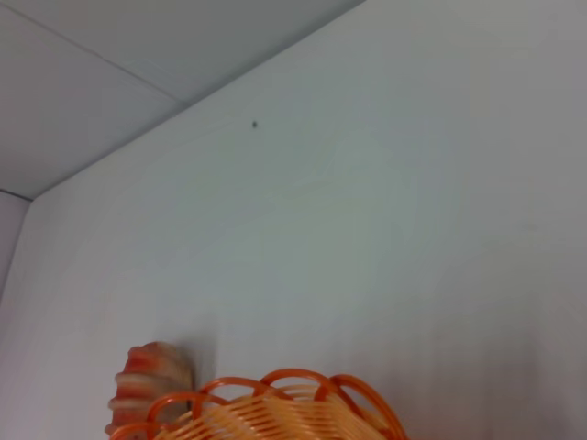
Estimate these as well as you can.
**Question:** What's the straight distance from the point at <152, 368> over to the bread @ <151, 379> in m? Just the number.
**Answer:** 0.007

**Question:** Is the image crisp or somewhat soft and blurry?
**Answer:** Somewhat soft and blurry

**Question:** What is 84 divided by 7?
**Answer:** 12

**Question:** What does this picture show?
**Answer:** It shows a mostly empty pale surface, with the looped rim of an orange wicker basket and a ridged, reddish-brown and tan object beside it at the bottom edge.

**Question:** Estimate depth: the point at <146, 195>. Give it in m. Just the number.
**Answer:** 0.532

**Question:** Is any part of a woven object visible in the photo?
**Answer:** Yes, it is.

